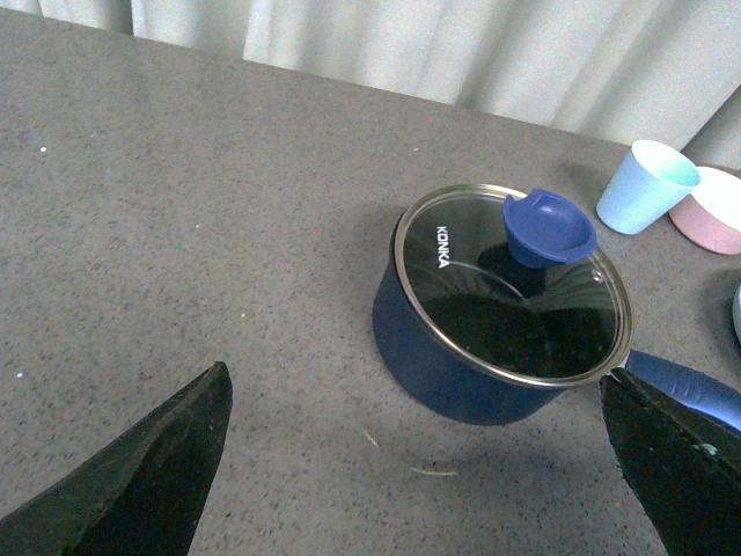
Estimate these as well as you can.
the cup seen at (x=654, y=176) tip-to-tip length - 104 millimetres
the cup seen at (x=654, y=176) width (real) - 66 millimetres
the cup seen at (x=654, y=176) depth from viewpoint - 459 millimetres
